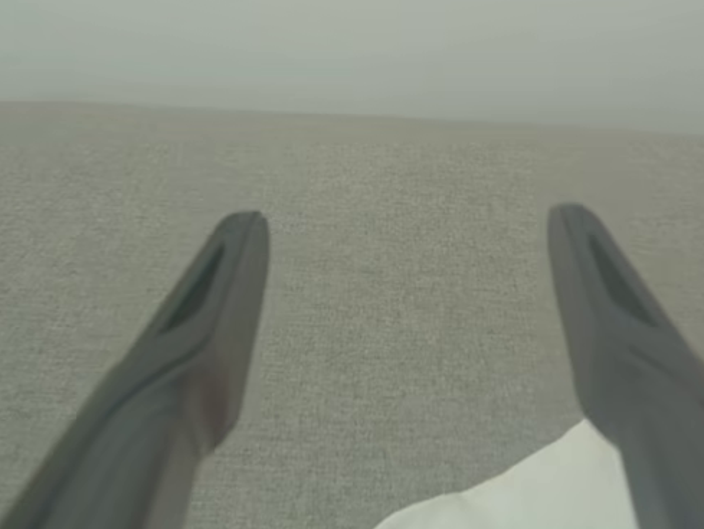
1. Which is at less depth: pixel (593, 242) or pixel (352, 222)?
pixel (593, 242)
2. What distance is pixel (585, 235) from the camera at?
~9.4 cm
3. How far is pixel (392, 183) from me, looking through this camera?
~39.7 cm
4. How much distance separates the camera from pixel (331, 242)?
~35.3 cm
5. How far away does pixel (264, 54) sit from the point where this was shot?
~64.1 cm
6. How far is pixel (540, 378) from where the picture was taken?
~28.2 cm
